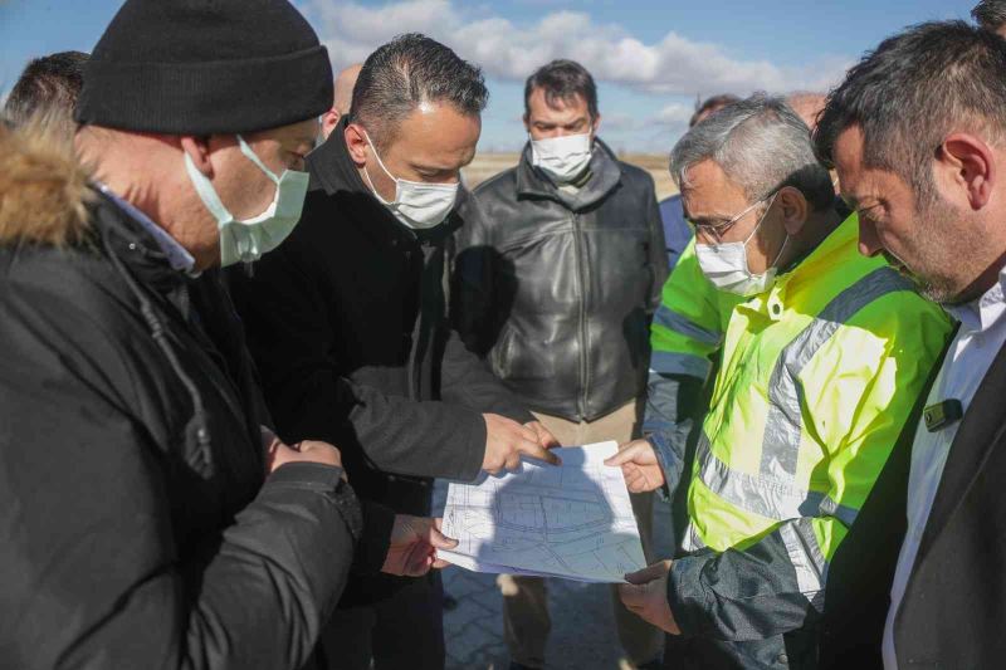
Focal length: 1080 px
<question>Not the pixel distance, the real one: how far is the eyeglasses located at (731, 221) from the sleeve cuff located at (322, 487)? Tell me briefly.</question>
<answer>Best guess: 0.72 m.</answer>
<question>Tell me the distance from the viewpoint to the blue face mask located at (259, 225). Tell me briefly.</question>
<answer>Maybe 1.18 m.</answer>
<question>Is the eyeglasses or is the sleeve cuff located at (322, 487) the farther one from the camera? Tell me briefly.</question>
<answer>Looks like the eyeglasses.</answer>
